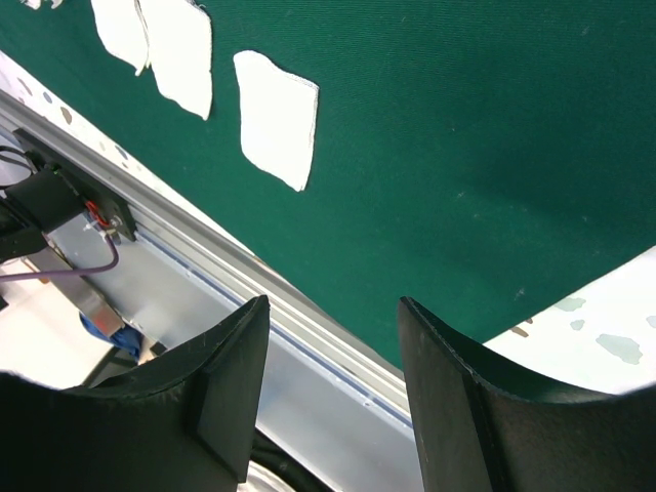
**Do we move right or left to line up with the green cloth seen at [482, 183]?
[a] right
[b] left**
a

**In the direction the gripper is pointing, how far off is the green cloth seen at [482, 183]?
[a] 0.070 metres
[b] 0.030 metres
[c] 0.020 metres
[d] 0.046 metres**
d

